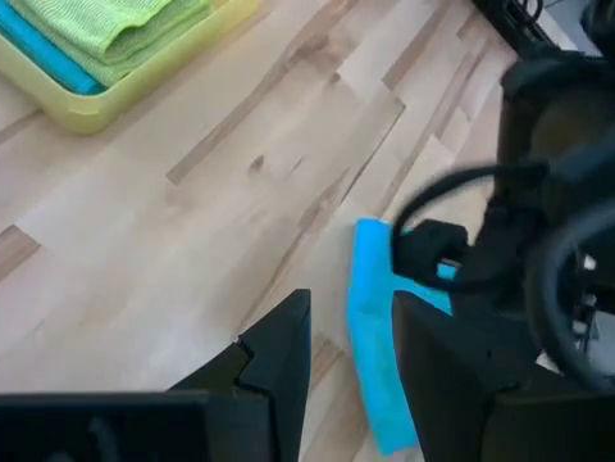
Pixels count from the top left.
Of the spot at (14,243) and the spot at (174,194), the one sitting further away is the spot at (174,194).
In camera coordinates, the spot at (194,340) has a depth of 31 cm.
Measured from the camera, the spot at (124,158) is 32 cm away.
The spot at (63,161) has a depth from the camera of 30 cm.
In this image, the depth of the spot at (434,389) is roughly 8 cm.
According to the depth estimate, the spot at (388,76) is 49 cm from the camera.
